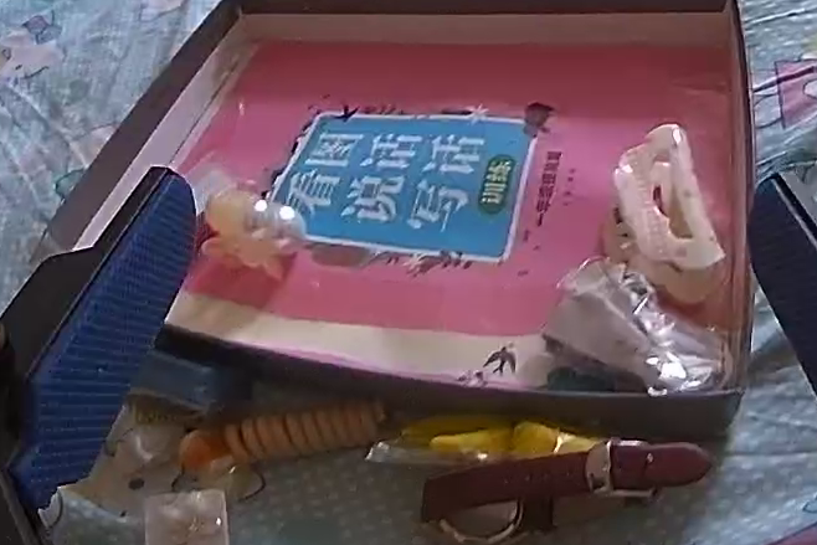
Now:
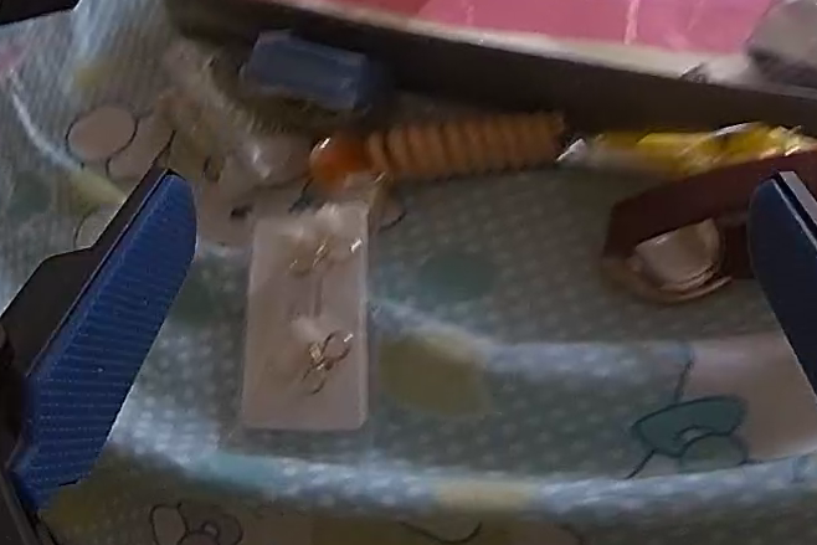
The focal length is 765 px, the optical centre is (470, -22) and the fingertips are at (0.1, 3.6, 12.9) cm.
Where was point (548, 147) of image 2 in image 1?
[371, 432]
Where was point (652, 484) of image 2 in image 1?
out of view
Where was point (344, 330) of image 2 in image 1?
out of view
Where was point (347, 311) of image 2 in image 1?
out of view
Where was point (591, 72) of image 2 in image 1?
[396, 380]
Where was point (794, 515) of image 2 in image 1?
out of view
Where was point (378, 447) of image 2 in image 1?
out of view
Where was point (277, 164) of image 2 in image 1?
[157, 449]
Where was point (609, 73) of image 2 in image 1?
[410, 381]
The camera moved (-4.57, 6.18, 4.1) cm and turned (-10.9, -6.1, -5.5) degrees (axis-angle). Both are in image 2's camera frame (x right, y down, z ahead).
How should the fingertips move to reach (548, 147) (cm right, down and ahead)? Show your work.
Same point in image 1: (371, 432)
Lens distortion: too large to triangulate
Depth ≈ 23.1 cm
Right of the camera = (x − centre x) × depth / focal length = (548 − 470) × 23.1 / 765 = 2.4 cm
Down from the camera = (y − centre y) × depth / focal length = (147 − (-22)) × 23.1 / 765 = 5.1 cm
From the fingertips = (right, down, depth) − fingertips = (2.4, 5.1, 23.1) − (0.1, 3.6, 12.9) = (2.3, 1.5, 10.2) cm
Between the fingers? no
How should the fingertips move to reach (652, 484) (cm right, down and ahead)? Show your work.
Same point in image 1: out of view, so can't triangulate
Depth ≈ 13.9 cm
Right of the camera ≈ 4.0 cm
Down from the camera ≈ 11.3 cm
From the fingertips = (right, down, depth) − fingertips = (4.0, 11.3, 13.9) − (0.1, 3.6, 12.9) = (3.9, 7.7, 1.0) cm
Between the fingers? no
